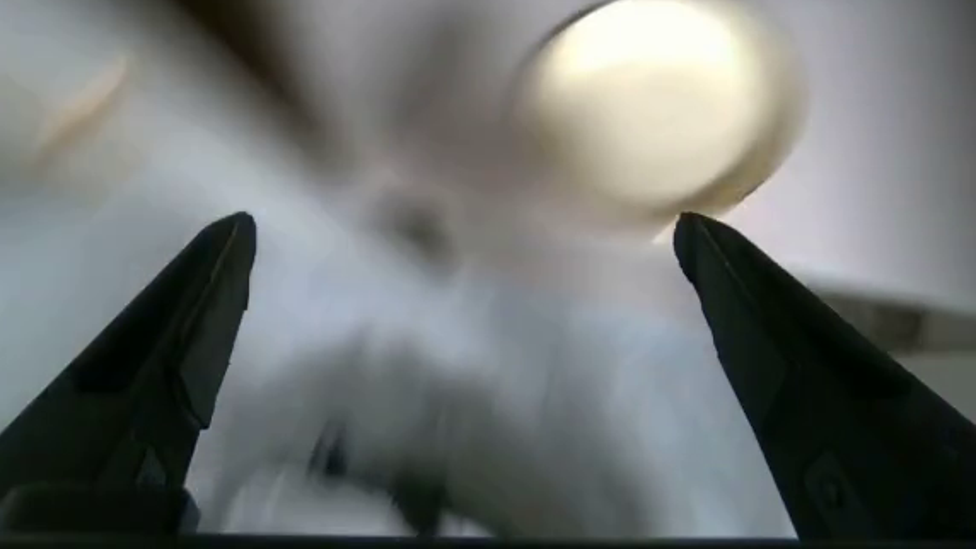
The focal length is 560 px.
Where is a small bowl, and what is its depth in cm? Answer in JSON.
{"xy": [661, 98], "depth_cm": 34.7}
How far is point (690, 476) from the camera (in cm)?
63.3
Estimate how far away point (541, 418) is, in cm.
70.0
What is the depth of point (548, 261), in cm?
34.1
